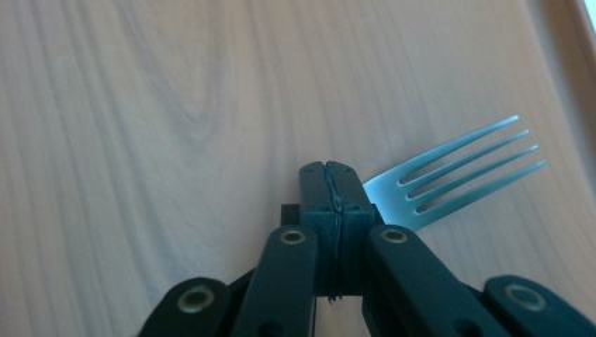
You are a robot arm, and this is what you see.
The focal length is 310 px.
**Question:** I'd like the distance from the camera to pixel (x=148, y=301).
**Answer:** Approximately 107 millimetres.

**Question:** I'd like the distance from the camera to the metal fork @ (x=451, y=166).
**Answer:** Approximately 114 millimetres.

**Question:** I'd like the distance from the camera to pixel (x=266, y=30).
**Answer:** Approximately 120 millimetres.

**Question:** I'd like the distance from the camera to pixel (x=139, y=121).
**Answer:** Approximately 114 millimetres.

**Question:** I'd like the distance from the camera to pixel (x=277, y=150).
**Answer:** Approximately 115 millimetres.

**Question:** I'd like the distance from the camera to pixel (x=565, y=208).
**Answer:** Approximately 116 millimetres.

